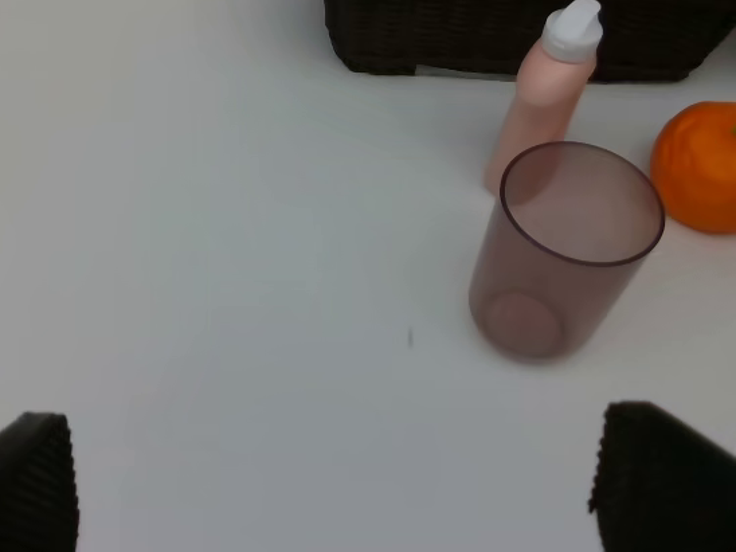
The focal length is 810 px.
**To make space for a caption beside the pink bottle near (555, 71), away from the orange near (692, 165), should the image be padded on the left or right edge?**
left

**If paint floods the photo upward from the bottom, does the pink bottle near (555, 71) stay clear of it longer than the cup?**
yes

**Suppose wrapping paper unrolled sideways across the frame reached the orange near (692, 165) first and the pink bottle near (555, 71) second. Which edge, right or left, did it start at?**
right

